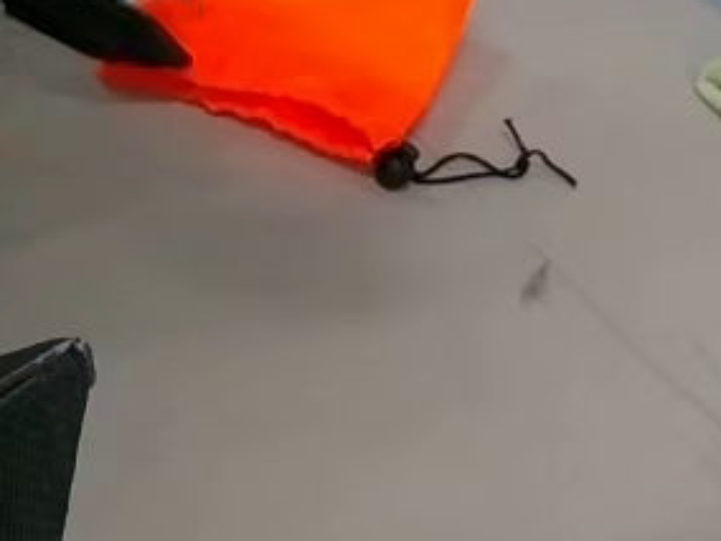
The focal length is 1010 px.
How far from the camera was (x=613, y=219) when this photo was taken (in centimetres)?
44.2

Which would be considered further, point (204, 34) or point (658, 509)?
point (204, 34)

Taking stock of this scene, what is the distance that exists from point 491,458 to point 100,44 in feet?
0.708

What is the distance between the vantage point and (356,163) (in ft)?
1.372

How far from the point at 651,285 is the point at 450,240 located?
0.282ft

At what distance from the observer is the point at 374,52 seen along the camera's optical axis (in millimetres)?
454

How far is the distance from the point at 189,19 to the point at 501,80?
6.92 inches

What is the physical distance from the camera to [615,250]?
421mm

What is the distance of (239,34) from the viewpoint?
0.433 meters

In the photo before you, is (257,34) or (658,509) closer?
(658,509)

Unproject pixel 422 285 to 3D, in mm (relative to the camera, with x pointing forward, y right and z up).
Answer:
(363, 22, -6)

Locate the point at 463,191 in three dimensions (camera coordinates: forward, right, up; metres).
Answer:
(0.423, 0.043, 0.033)

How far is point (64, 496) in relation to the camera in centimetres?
9.4

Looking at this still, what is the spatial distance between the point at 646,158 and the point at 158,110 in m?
0.246

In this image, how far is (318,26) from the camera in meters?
0.455

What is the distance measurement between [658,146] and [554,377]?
22.3 cm

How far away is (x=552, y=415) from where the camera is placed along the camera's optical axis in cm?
32.6

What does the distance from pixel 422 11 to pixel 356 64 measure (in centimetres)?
7.3

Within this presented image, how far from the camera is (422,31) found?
18.99 inches

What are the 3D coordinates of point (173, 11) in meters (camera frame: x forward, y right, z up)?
(0.437, -0.082, 0.113)
